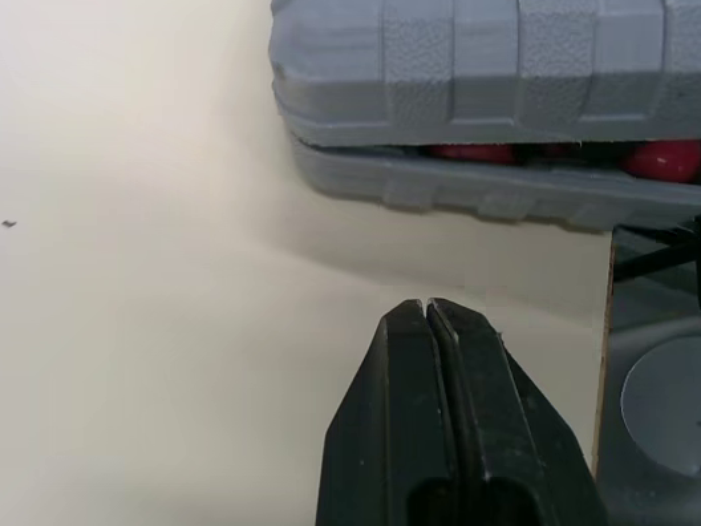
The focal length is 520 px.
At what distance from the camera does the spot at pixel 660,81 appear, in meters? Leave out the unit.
0.09
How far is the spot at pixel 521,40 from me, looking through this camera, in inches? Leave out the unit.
4
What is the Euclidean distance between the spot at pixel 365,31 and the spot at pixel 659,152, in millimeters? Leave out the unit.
74
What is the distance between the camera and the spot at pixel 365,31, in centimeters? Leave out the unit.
10
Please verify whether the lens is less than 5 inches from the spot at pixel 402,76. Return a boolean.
true
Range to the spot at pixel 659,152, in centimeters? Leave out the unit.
12
